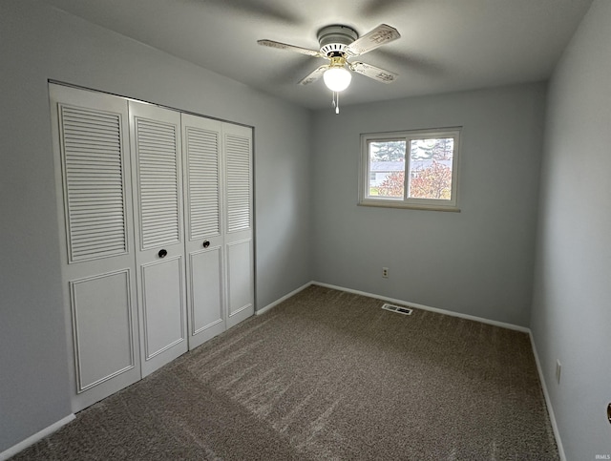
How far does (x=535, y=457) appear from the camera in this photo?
1.74 m

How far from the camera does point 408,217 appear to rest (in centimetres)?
374

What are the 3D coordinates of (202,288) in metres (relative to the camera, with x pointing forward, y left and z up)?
(2.91, 0.95, -0.54)

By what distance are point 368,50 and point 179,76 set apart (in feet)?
5.04

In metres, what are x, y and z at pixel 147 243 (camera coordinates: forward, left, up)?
(2.39, 1.20, -0.10)

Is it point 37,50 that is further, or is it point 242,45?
point 242,45

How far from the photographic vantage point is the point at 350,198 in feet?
13.5

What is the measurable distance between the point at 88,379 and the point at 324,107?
3.64 meters

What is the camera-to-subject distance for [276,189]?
3750 mm

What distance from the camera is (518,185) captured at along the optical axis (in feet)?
10.2

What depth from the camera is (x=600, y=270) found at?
4.46 feet

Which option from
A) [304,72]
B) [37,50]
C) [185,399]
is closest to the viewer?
[37,50]

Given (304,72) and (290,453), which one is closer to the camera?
(290,453)

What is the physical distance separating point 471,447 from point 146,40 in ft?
10.8

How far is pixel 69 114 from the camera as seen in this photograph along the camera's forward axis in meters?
1.89

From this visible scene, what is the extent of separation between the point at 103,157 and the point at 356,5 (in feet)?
5.91

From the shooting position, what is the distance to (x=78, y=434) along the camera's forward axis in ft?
6.17

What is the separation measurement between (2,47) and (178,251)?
1593 mm

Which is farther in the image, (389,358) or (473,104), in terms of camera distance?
(473,104)

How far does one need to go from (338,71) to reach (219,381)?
7.73 ft

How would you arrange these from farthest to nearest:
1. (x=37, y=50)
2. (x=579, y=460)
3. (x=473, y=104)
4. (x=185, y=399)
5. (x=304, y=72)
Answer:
(x=473, y=104) > (x=304, y=72) > (x=185, y=399) > (x=37, y=50) > (x=579, y=460)

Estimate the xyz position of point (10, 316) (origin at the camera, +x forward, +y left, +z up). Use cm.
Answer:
(170, 159, -46)

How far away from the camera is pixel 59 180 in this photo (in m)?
1.87
